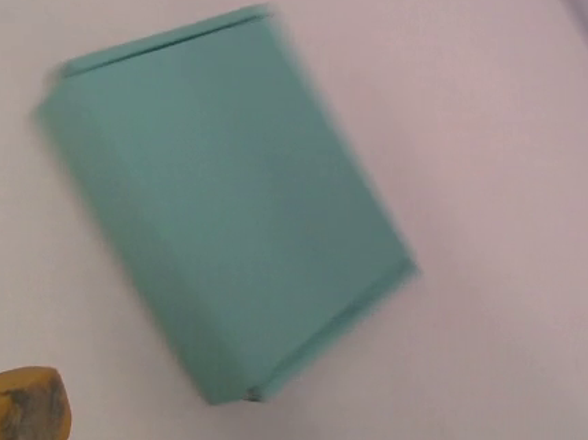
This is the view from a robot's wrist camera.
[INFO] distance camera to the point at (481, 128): 37.2 centimeters
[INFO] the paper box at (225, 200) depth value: 21.6 centimeters
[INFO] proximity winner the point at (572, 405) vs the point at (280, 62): the point at (280, 62)
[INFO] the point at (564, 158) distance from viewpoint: 41.1 centimeters
